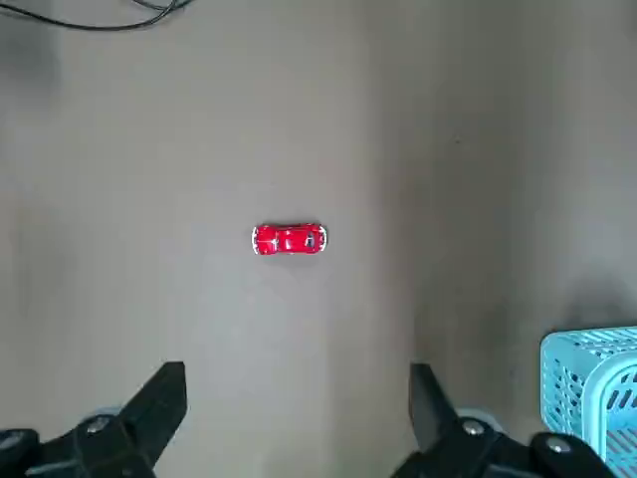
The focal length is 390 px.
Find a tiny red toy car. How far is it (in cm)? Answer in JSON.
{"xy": [302, 238], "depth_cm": 60.2}
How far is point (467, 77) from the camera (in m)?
0.60
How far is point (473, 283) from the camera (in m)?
0.64
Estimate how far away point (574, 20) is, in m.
0.59
